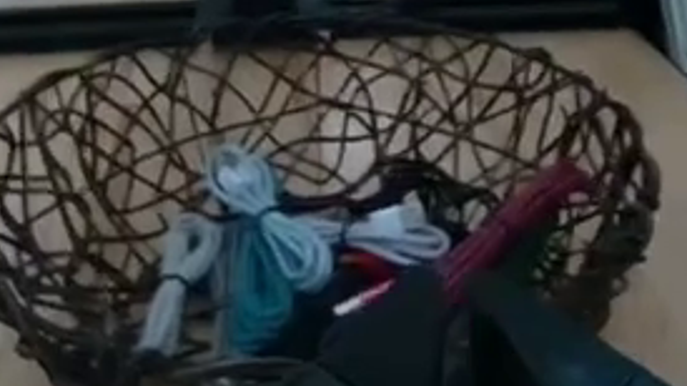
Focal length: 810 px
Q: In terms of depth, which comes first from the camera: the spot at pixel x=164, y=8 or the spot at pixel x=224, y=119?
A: The spot at pixel x=224, y=119
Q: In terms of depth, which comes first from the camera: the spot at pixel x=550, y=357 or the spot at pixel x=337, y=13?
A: The spot at pixel x=550, y=357
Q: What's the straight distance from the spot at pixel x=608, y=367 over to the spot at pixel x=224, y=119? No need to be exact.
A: 563 mm
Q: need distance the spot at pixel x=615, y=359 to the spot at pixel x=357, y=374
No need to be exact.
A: 25 mm
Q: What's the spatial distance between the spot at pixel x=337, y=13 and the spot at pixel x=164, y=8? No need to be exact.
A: 173 mm
